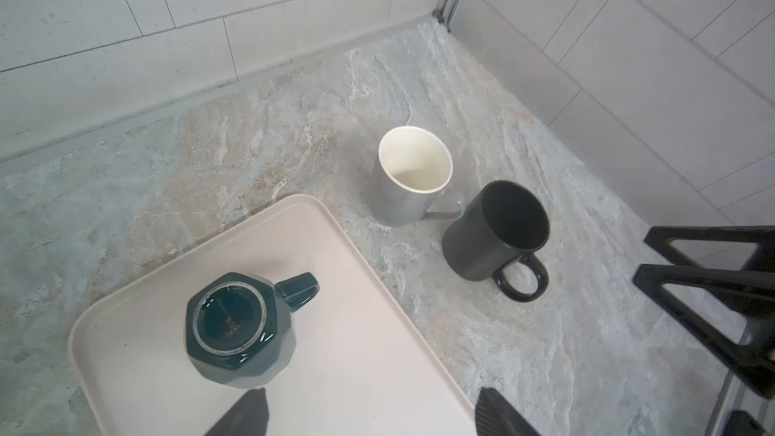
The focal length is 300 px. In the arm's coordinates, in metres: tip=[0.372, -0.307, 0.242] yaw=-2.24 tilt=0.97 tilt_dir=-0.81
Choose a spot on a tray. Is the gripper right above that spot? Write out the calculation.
Tray: at (351, 410)
Spot straight below the gripper: (329, 398)
Error right in the image ≈ 0.022 m
Error up in the image ≈ -0.009 m
Image right, in the arm's axes = (cos(yaw), sin(yaw)) = (cos(-2.24), sin(-2.24)) = (-0.620, -0.784)
Image up, in the arm's axes = (-sin(yaw), cos(yaw)) = (0.784, -0.620)
Move = error right * image right + error up * image up = 0.022 * (-0.620, -0.784) + (-0.009) * (0.784, -0.620) = (-0.021, -0.012) m
Goal = tip + move = (0.372, -0.307) + (-0.021, -0.012) = (0.351, -0.319) m
Distance to move = sqrt((-0.021)^2 + (-0.012)^2) = 0.024 m
Lined up (within 0.02 m)? 0.024 >= 0.02, so no
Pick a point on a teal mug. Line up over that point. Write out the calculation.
Teal mug: at (235, 327)
Spot straight below the gripper: (329, 398)
Error right in the image ≈ -0.071 m
Error up in the image ≈ 0.040 m
Image right, in the arm's axes = (cos(yaw), sin(yaw)) = (cos(-2.24), sin(-2.24)) = (-0.620, -0.784)
Image up, in the arm's axes = (-sin(yaw), cos(yaw)) = (0.784, -0.620)
Move = error right * image right + error up * image up = -0.071 * (-0.620, -0.784) + 0.040 * (0.784, -0.620) = (0.075, 0.031) m
Goal = tip + move = (0.372, -0.307) + (0.075, 0.031) = (0.447, -0.276) m
Distance to move = sqrt(0.075^2 + 0.031^2) = 0.081 m
Lined up already (within 0.02 m)? 0.081 >= 0.02, so no
